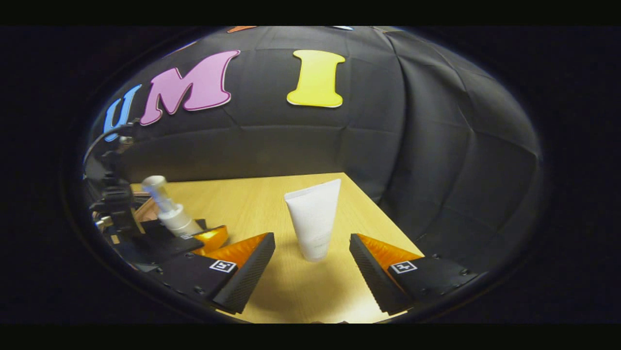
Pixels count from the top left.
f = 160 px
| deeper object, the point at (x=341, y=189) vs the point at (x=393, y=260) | the point at (x=341, y=189) |
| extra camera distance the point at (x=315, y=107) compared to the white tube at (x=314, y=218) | 25.1 cm |
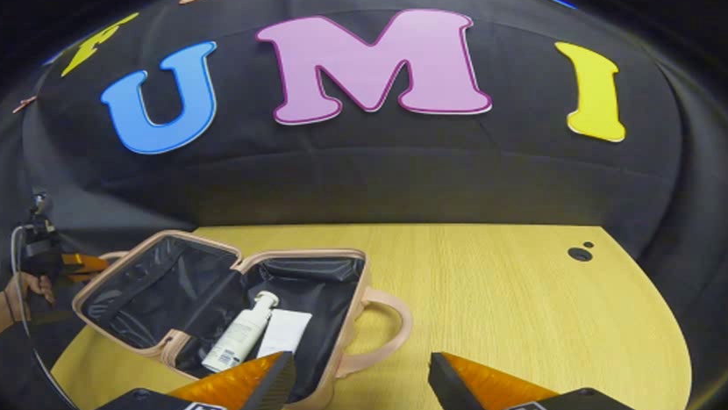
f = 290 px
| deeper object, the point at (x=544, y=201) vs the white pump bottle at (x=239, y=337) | the point at (x=544, y=201) |
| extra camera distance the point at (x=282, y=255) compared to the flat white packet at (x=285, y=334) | 13.9 cm |
